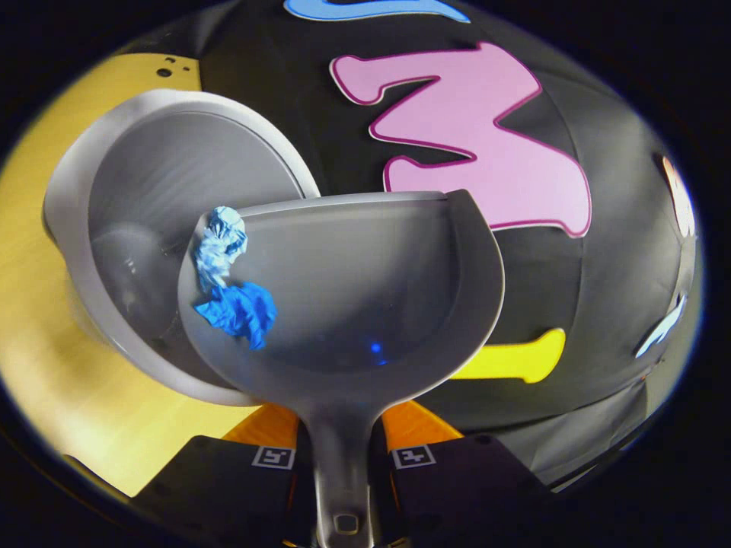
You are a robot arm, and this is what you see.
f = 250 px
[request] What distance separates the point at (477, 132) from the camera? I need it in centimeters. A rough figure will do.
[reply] approx. 26 centimeters
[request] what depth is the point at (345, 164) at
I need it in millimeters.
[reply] approx. 338 millimeters
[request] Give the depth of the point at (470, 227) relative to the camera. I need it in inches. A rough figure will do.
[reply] approx. 6 inches
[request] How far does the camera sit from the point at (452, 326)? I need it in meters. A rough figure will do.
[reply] approx. 0.14 meters
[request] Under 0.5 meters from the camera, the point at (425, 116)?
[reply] yes
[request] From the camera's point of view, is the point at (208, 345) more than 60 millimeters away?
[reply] yes
